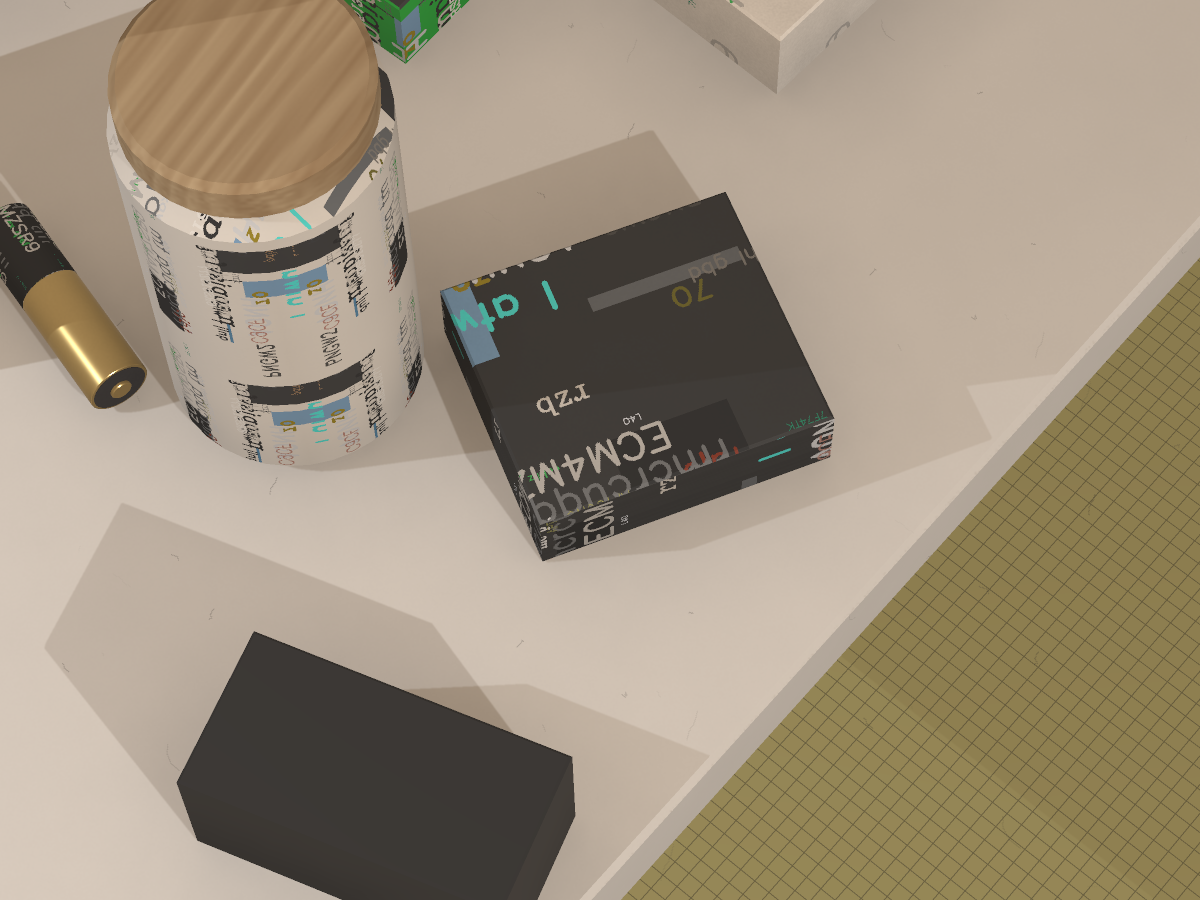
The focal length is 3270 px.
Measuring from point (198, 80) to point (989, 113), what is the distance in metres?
0.272

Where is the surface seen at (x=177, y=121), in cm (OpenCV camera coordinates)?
(-10.2, -7.9, 79.2)

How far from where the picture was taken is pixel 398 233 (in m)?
0.847

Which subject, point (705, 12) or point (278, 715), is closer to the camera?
point (278, 715)

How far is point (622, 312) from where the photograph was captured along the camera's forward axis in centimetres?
90.9

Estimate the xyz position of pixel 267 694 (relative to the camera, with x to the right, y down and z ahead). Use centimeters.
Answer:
(-8.5, 6.3, 83.8)

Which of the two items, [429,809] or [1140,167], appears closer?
[429,809]

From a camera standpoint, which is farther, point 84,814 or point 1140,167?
point 1140,167

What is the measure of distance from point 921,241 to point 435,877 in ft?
0.824

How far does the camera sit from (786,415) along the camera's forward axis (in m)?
0.894

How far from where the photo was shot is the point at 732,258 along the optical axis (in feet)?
3.006

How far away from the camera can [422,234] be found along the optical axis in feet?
3.117

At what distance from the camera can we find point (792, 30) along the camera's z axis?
94.6 cm

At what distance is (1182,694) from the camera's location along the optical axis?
161.1 cm

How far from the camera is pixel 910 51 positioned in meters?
0.976

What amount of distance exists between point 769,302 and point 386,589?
0.133 m

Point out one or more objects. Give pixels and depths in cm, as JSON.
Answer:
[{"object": "box", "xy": [372, 786], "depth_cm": 82.7}, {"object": "battery", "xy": [66, 311], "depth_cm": 91.9}]

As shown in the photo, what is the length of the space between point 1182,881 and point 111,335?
0.808 metres
